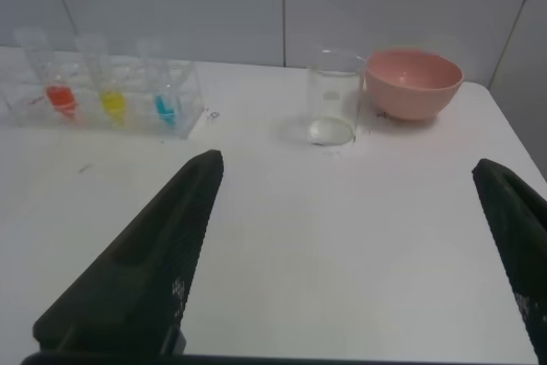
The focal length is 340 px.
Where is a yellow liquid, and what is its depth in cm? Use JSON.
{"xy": [114, 103], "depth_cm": 45.2}
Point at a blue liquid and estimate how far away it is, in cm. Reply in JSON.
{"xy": [162, 103], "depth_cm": 44.4}
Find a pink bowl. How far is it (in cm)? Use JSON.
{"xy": [413, 78], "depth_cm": 56.9}
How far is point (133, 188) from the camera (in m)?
0.40
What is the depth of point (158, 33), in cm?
62.8
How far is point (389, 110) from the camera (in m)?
0.51
